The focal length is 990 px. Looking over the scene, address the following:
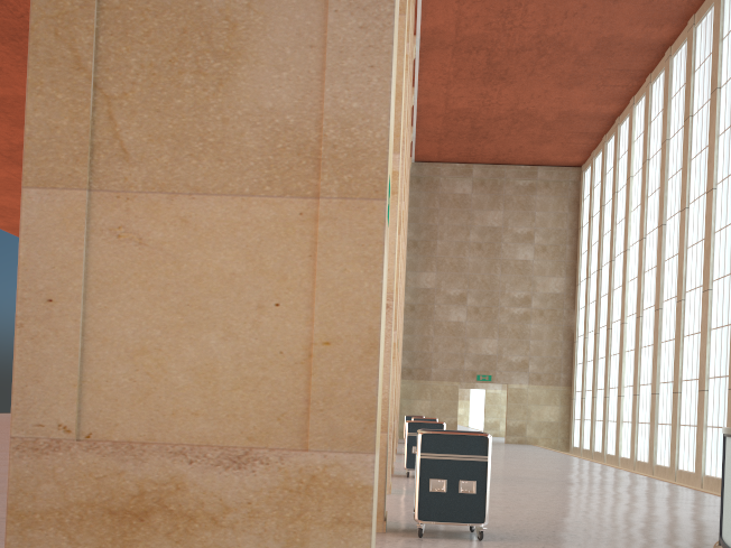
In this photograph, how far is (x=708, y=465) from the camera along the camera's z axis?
33565 mm

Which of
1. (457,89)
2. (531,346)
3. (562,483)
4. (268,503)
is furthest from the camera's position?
(531,346)

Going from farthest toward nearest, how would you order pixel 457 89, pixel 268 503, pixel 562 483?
pixel 457 89 > pixel 562 483 > pixel 268 503

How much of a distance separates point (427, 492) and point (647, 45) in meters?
33.2

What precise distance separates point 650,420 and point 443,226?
2450 cm

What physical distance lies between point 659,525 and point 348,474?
1092 centimetres

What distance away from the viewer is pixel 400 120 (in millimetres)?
15083

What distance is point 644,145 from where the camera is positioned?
151 feet

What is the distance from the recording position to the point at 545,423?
200ft

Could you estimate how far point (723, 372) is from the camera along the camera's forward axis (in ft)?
107

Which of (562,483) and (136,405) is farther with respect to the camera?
(562,483)

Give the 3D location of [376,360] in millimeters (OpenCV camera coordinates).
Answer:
(86, 700, 8031)

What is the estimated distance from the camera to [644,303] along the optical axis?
146 ft

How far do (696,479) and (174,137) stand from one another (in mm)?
30177

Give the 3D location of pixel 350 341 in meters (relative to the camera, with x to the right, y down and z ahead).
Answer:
(-0.12, 0.55, 8.06)

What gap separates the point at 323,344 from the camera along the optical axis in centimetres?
807

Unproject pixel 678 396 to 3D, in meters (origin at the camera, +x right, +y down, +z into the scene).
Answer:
(11.86, 4.62, 37.39)

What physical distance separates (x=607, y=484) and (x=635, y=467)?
692 inches

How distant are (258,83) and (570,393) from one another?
55.1m

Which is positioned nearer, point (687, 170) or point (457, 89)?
point (687, 170)

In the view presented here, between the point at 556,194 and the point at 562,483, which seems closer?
the point at 562,483

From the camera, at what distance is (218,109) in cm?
839

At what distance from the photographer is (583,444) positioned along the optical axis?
56.6 meters
